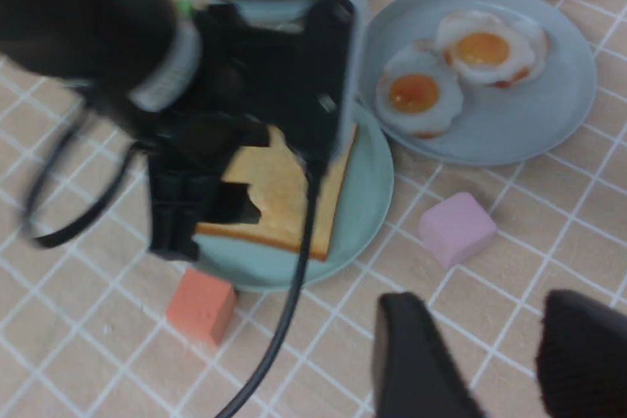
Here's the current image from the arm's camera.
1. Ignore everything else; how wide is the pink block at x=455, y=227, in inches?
Approximately 1.8 in
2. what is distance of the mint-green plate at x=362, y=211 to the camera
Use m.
Approximately 0.444 m
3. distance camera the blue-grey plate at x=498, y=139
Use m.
Approximately 0.461 m
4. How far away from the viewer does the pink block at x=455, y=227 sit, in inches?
Approximately 15.7 in
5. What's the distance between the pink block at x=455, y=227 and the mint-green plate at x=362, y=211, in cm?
Approximately 7.1 cm
